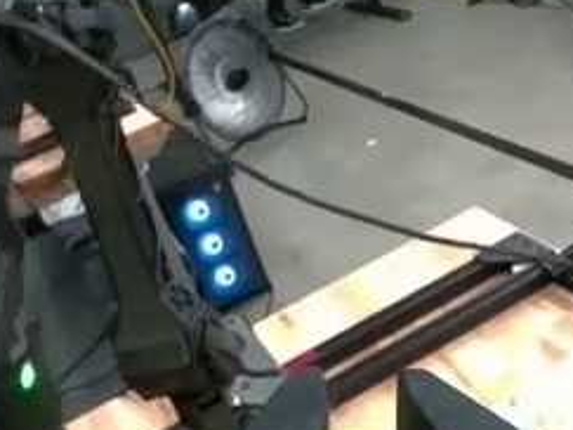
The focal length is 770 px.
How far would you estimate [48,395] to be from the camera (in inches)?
16.13

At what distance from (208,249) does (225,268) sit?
83 millimetres

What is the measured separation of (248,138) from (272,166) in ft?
0.882

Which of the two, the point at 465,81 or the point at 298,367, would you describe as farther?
the point at 465,81

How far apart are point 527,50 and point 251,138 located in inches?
52.73

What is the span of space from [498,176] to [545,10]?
5.515 ft

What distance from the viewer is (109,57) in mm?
556

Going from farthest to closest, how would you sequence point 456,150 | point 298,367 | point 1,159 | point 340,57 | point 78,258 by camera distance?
point 340,57
point 456,150
point 78,258
point 298,367
point 1,159

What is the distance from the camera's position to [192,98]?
3.538 meters

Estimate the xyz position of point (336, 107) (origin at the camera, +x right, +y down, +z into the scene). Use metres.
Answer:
(0.239, -0.509, 3.744)

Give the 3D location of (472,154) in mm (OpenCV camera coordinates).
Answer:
(700, -223, 2900)

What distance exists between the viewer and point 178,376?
24.97 inches

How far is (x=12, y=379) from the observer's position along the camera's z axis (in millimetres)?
381

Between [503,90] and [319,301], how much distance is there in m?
2.672

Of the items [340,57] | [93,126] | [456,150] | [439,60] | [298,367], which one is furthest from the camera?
[340,57]

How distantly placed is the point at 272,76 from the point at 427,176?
1040 mm

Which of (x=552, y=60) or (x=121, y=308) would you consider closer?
(x=121, y=308)

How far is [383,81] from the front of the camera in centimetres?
383.6

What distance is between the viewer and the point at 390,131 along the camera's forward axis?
10.915 ft

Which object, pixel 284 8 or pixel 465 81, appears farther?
pixel 284 8

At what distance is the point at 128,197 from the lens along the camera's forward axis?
0.586 meters

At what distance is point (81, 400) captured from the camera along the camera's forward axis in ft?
6.150

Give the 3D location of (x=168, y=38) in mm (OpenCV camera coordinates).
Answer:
(-622, -923, 4171)
